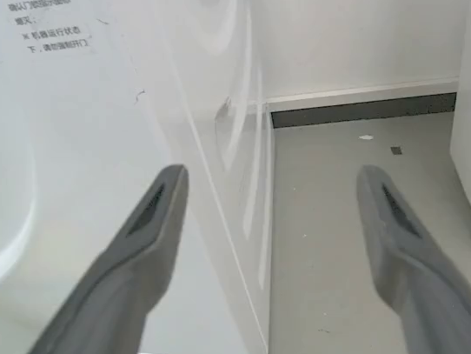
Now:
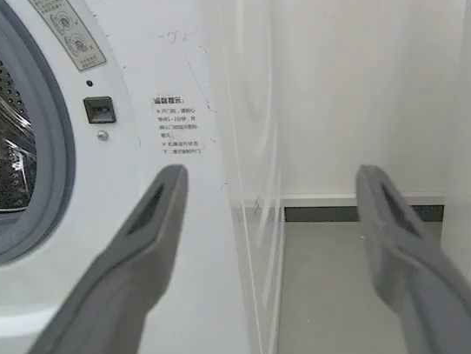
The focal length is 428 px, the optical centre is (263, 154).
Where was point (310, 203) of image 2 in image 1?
[303, 105]
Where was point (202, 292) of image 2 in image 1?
hidden
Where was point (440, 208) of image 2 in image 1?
[451, 96]
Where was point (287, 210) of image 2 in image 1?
[275, 115]
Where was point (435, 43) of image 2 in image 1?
out of view
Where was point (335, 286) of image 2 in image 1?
[333, 195]
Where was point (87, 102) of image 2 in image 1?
out of view
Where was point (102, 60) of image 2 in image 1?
out of view
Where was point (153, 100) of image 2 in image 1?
out of view
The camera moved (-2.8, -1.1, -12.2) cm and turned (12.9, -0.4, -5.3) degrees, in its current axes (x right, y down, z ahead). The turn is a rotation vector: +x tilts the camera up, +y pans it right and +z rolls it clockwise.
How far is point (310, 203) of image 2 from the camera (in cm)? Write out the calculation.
In image 1: (303, 105)
Lens distortion: small
Corrected for the turn = (303, 105) rotated by (-12.9, 0.4, 5.3) degrees = (306, 206)
Parallax in x = 306 - 310 = -4 px, too small to triangulate
Estimated depth ~ 95.0 cm
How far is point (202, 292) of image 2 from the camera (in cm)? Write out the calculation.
In image 1: hidden, so can't triangulate
Estimated depth ~ 39.7 cm
